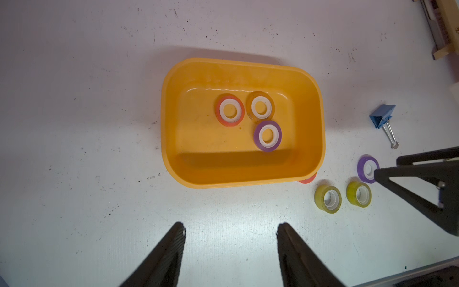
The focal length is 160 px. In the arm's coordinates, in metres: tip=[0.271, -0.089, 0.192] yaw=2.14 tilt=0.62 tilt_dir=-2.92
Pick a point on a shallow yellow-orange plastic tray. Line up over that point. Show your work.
Shallow yellow-orange plastic tray: pixel (212, 156)
Where the gripper would land: (204, 185)
Gap right in the image ≈ 0.014 m
Gap up in the image ≈ 0.047 m
Image right, in the arm's axes = (cos(yaw), sin(yaw)) = (cos(2.14), sin(2.14)) = (-0.539, 0.842)
Image up, in the arm's axes = (-sin(yaw), cos(yaw)) = (-0.842, -0.539)
Move = gap right × image right + gap up × image up = 0.014 × (-0.539, 0.842) + 0.047 × (-0.842, -0.539) = (-0.047, -0.014) m
Goal = tip + move = (0.271, -0.089) + (-0.047, -0.014) = (0.224, -0.103) m
Length of the move = √((-0.047)² + (-0.014)²) = 0.049 m
Lined up before moving (within 0.02 m)? 0.049 ≥ 0.02, so no
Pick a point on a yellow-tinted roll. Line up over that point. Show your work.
Yellow-tinted roll: pixel (327, 196)
Where the gripper would land: (204, 185)
Gap right in the image ≈ 0.241 m
Gap up in the image ≈ -0.026 m
Image right, in the arm's axes = (cos(yaw), sin(yaw)) = (cos(2.14), sin(2.14)) = (-0.539, 0.842)
Image up, in the arm's axes = (-sin(yaw), cos(yaw)) = (-0.842, -0.539)
Move = gap right × image right + gap up × image up = 0.241 × (-0.539, 0.842) + (-0.026) × (-0.842, -0.539) = (-0.108, 0.217) m
Goal = tip + move = (0.271, -0.089) + (-0.108, 0.217) = (0.163, 0.128) m
Length of the move = √((-0.108)² + 0.217²) = 0.242 m
Lined up before moving (within 0.02 m)? 0.242 ≥ 0.02, so no
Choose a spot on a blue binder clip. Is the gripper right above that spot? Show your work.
Blue binder clip: pixel (380, 117)
Where the gripper would land: (204, 185)
Gap right in the image ≈ 0.383 m
Gap up in the image ≈ 0.130 m
Image right, in the arm's axes = (cos(yaw), sin(yaw)) = (cos(2.14), sin(2.14)) = (-0.539, 0.842)
Image up, in the arm's axes = (-sin(yaw), cos(yaw)) = (-0.842, -0.539)
Move = gap right × image right + gap up × image up = 0.383 × (-0.539, 0.842) + 0.130 × (-0.842, -0.539) = (-0.316, 0.252) m
Goal = tip + move = (0.271, -0.089) + (-0.316, 0.252) = (-0.045, 0.163) m
Length of the move = √((-0.316)² + 0.252²) = 0.404 m
Lined up (within 0.02 m)? 0.404 ≥ 0.02, so no
